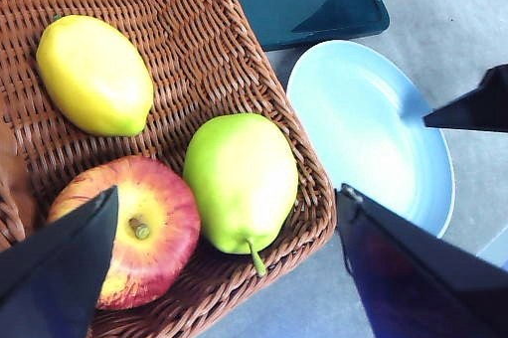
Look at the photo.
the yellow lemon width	8cm.
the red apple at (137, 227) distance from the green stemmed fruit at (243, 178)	6cm.
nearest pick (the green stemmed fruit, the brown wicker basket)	The green stemmed fruit.
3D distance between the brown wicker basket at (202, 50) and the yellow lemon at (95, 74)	10cm.
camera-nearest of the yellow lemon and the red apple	The red apple.
